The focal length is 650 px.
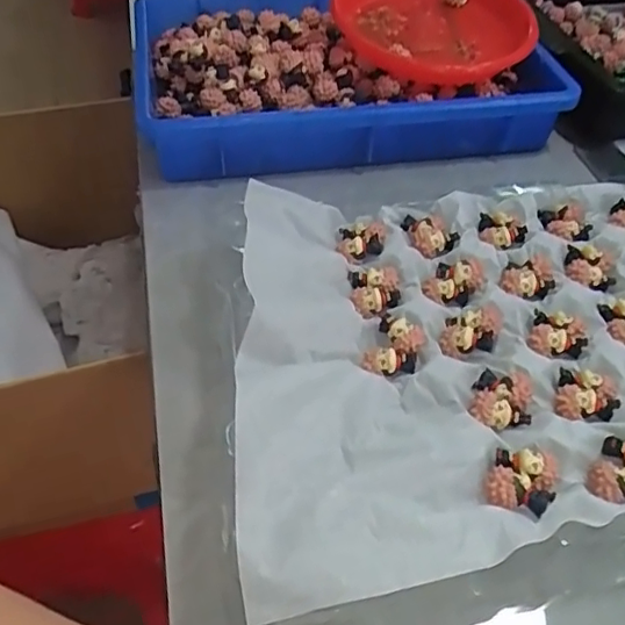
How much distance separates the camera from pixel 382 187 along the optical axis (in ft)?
1.904

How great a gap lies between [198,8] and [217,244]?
1.019ft

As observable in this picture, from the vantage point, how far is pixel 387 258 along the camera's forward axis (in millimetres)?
424

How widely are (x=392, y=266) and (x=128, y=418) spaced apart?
0.229m

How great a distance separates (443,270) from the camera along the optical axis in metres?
0.421

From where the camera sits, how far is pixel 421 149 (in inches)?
22.06

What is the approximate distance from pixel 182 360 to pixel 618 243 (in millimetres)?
303

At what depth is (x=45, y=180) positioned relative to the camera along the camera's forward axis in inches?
30.94

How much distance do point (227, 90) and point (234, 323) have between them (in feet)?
0.736

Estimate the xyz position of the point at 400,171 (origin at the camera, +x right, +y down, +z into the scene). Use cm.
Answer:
(7.8, -12.5, 57.4)

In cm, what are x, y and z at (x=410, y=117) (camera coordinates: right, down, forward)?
(7.9, -15.7, 52.1)

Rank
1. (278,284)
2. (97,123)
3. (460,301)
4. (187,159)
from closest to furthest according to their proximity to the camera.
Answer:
(278,284) < (460,301) < (187,159) < (97,123)

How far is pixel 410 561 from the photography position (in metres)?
0.281

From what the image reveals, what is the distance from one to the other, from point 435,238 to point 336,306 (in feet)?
0.315

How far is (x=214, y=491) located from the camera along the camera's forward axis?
350mm

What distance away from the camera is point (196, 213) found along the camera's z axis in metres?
0.513

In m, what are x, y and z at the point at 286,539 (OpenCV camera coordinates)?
(-0.011, 0.098, 0.282)

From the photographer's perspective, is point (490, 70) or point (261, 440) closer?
point (261, 440)

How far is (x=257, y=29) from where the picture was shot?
59.6 cm

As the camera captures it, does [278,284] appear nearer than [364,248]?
Yes

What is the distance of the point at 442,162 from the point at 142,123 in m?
0.260

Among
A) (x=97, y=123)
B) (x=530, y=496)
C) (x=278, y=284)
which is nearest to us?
(x=530, y=496)

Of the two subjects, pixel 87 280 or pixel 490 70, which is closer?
pixel 490 70
